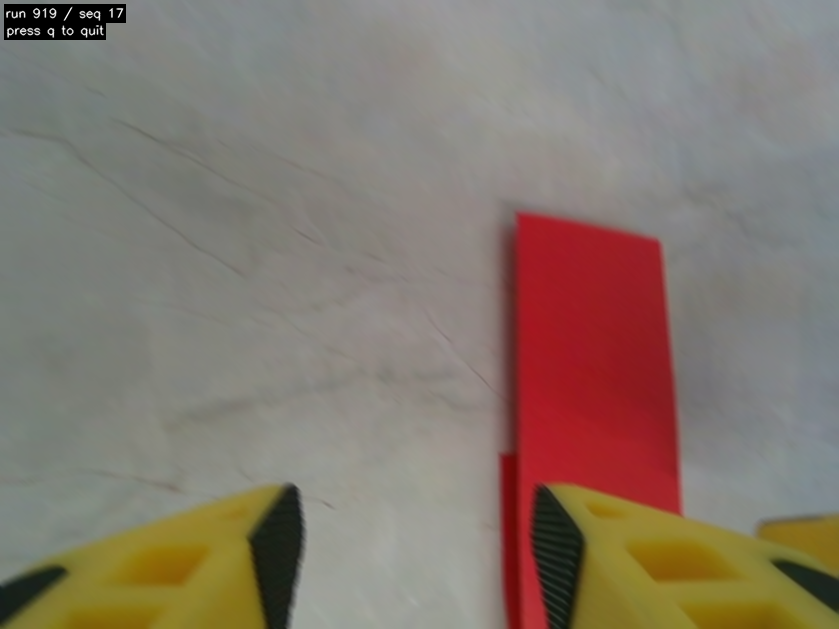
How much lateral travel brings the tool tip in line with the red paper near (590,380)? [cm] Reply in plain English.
The arm's lateral step to align the jaws with the red paper near (590,380) is 8.1 cm right.
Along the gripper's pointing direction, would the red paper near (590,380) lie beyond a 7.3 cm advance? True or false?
true
